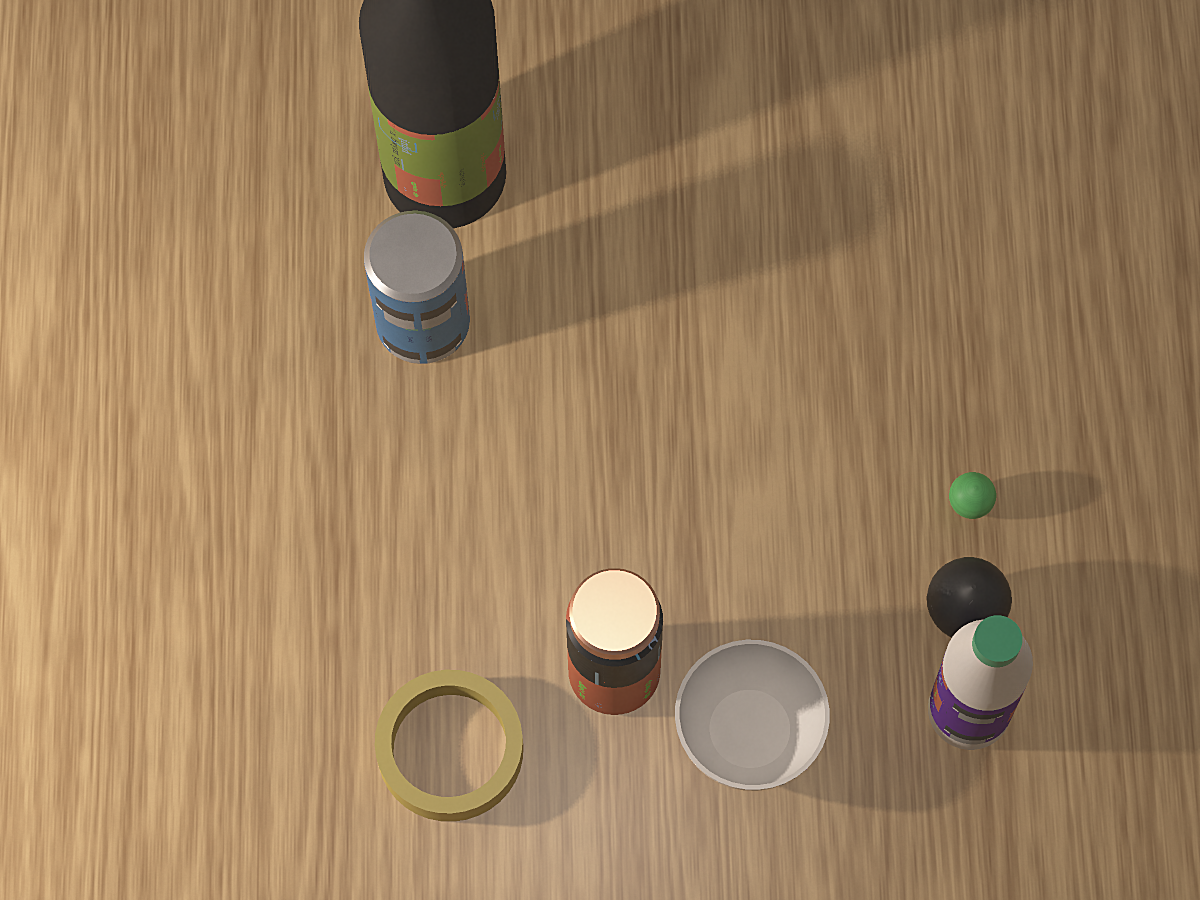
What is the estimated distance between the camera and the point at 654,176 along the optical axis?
2.26 metres

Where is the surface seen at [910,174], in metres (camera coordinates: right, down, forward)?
(0.221, -0.196, 2.258)

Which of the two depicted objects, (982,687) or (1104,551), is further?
(1104,551)

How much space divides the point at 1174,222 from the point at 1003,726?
405mm

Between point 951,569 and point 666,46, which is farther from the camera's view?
point 666,46

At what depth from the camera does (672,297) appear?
7.307 ft

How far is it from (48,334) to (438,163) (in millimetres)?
309

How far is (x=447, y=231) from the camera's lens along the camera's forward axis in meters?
2.11

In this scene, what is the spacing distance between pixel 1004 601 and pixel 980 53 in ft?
1.41

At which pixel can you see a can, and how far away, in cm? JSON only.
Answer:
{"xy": [417, 286], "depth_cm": 209.8}

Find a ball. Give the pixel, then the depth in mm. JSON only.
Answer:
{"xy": [967, 594], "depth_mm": 2094}

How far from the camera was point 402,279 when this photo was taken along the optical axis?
2.10 metres

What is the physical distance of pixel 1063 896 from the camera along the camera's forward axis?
2083mm

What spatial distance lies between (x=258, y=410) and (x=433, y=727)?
0.26 m

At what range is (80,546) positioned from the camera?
216.7 centimetres

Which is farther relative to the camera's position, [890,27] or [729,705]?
[890,27]

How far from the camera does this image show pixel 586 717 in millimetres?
2125

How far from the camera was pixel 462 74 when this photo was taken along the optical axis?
2.03 metres

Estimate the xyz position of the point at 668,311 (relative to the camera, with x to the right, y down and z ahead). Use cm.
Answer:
(4.8, -9.7, 222.4)
